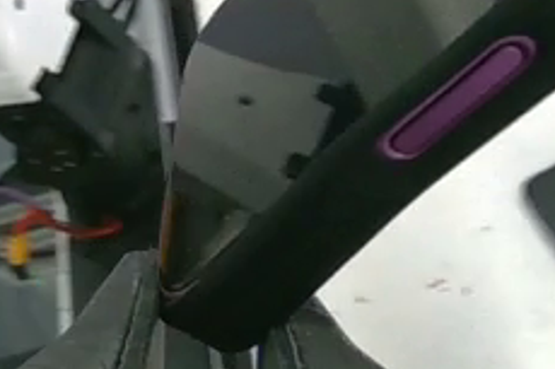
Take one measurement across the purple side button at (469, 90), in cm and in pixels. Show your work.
Physical size ≈ 1.9 cm
Edges: (387, 158), (532, 38)
Apparent size = sqrt((532 - 387)^2 + (158 - 38)^2) = 188 px
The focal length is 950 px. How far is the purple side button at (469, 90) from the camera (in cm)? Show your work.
Depth = focal length * physical size / apparent size = 950 * 1.9 / 188 = 9.6 cm
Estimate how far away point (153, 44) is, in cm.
66.2
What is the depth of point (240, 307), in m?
0.116
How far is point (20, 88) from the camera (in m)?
0.474
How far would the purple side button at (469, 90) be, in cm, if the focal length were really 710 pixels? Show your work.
Depth = focal length * physical size / apparent size = 710 * 1.9 / 188 = 7.2 cm
